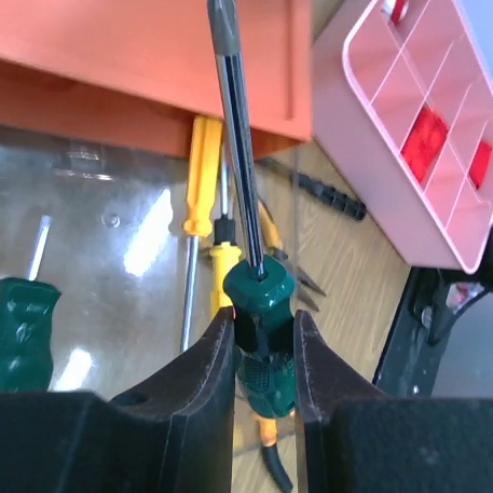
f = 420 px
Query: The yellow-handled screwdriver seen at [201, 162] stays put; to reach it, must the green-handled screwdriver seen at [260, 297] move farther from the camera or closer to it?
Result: farther
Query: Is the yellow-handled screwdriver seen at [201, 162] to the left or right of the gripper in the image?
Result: left
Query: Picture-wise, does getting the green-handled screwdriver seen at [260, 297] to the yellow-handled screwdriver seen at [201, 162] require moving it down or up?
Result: up
